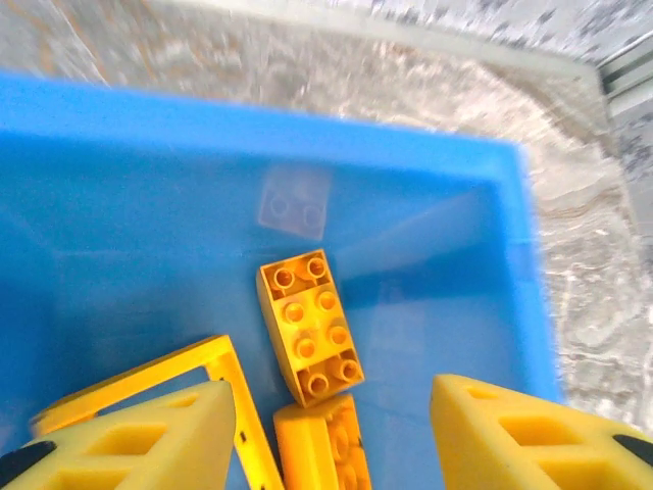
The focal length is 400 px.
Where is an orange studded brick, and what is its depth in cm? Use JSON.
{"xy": [309, 327], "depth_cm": 17.6}
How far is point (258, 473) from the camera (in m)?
0.159
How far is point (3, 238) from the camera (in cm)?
11.1
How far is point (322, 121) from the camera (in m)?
0.095
